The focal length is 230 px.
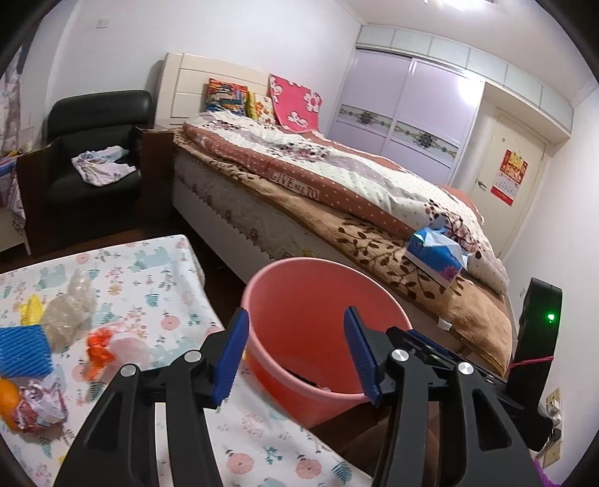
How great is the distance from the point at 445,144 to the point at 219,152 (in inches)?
94.36

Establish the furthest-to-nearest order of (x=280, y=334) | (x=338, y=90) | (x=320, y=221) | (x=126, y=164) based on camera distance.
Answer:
(x=338, y=90) → (x=126, y=164) → (x=320, y=221) → (x=280, y=334)

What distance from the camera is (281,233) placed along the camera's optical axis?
0.675 meters

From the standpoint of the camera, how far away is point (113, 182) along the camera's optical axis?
79.5 centimetres

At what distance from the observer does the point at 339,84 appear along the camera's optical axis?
96.69 inches

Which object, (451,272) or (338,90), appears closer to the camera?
(451,272)

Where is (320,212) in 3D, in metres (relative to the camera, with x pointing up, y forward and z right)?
(0.110, 0.602, 0.060)

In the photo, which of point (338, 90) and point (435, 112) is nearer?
point (435, 112)

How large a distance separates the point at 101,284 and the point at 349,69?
11.593 feet

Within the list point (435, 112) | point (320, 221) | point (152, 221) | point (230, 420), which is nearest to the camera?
point (230, 420)

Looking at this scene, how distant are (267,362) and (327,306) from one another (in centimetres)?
20.4

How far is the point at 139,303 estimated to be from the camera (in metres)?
0.230

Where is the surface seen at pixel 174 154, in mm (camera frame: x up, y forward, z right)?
(549, 1045, -676)

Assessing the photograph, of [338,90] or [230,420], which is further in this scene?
[338,90]

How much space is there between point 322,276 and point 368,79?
3168mm

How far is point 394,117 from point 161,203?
2648 millimetres

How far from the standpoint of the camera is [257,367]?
20.9 cm

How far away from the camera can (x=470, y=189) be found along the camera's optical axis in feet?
7.422

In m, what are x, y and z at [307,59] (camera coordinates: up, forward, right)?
(2.180, 1.892, 0.102)

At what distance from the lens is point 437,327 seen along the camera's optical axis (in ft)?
1.416

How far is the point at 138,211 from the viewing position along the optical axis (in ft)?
3.334

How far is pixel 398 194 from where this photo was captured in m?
0.609

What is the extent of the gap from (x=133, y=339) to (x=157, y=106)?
5.710 feet
